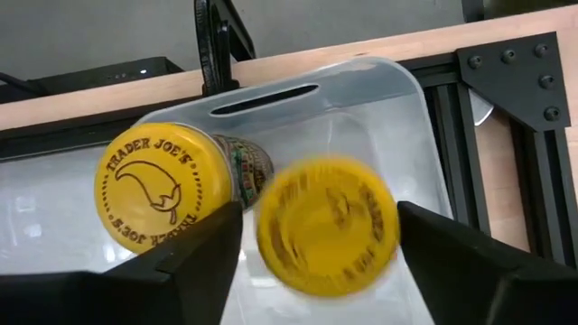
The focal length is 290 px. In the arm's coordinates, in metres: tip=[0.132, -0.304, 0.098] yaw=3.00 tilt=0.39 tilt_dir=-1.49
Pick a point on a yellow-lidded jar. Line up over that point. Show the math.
Yellow-lidded jar: at (328, 222)
Spot straight below the gripper: (322, 213)
Error right in the picture ≈ 0.001 m
Error up in the picture ≈ -0.002 m
Picture right, in the arm's axes = (cos(yaw), sin(yaw)) = (cos(3.00), sin(3.00)) = (-0.990, 0.141)
Picture up, in the arm's axes = (-sin(yaw), cos(yaw)) = (-0.141, -0.990)
Move = error right × picture right + error up × picture up = 0.001 × (-0.990, 0.141) + (-0.002) × (-0.141, -0.990) = (-0.001, 0.002) m
Goal = tip + move = (0.132, -0.304) + (-0.001, 0.002) = (0.131, -0.302) m
Length of the move = √((-0.001)² + 0.002²) = 0.002 m
Lined up to begin with (within 0.02 m)? 0.002 < 0.02, so yes
